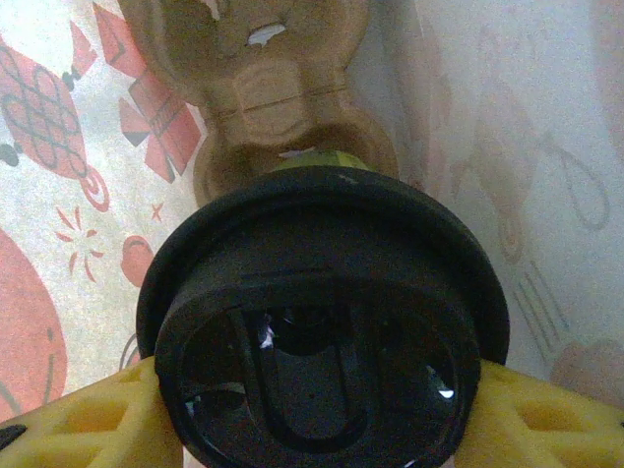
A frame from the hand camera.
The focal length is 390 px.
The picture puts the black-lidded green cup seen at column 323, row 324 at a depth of 0.075 m.
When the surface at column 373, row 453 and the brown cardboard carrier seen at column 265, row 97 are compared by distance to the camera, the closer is the surface at column 373, row 453.
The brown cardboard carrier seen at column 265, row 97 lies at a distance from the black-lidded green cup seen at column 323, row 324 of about 0.145 m.
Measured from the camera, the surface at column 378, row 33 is 0.205 m away.
